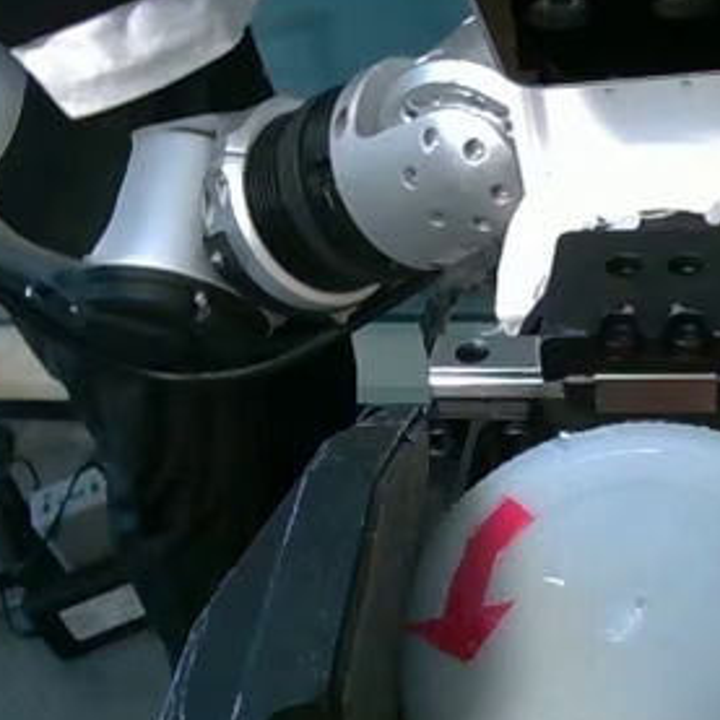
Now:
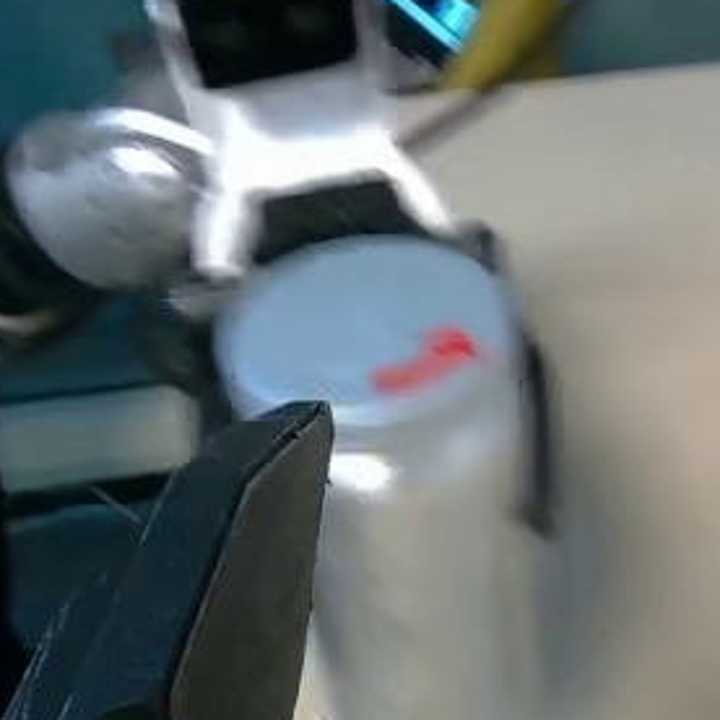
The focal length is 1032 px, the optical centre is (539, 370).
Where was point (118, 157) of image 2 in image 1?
[444, 121]
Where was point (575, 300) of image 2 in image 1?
out of view
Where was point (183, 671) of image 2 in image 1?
on the gripper
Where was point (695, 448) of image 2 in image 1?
out of view
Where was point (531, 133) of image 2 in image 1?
out of view
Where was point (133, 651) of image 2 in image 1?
on the gripper
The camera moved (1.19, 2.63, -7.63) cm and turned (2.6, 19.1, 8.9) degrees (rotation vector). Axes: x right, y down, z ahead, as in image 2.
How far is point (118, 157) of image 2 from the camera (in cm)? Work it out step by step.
In image 1: (444, 121)
Lens distortion: small
With the camera's turn undone = (444, 121) rotated by (-2.6, -19.1, -8.9) degrees = (37, 196)
Disparity in x = 37 - 118 = -81 px
Pixels from centre = 37 - 539 = -502 px
Depth = (focal length * move right - pixels from centre * move ahead) / disparity = (1032 * 1.19 - (-502) * (-7.63)) / (-81) = (1228.08 - 3830.26) / (-81) = -2602.18 / (-81) = 32.1 cm
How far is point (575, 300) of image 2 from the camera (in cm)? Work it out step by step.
In image 1: out of view, so can't triangulate
Depth ≈ 53.9 cm
